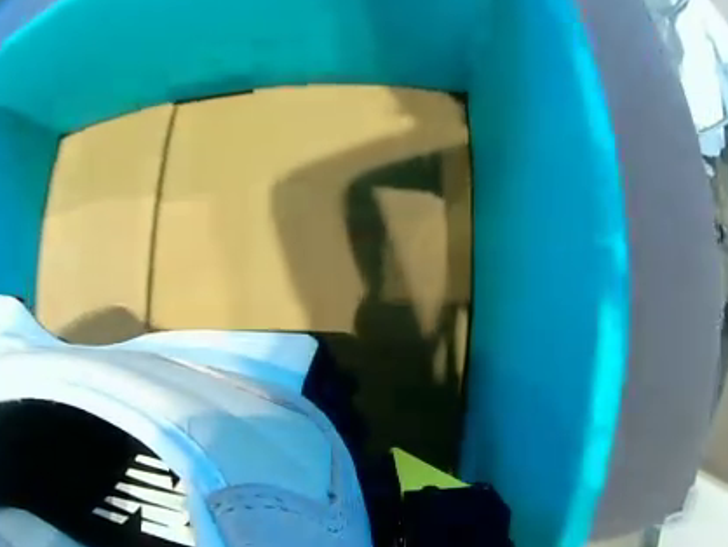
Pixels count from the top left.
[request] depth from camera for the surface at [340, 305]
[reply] 8.4 inches
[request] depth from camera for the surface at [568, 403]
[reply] 3.4 inches
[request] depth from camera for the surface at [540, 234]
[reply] 4.5 inches
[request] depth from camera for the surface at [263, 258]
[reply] 8.7 inches
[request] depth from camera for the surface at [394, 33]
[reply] 6.9 inches
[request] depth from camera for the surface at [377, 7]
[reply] 6.1 inches
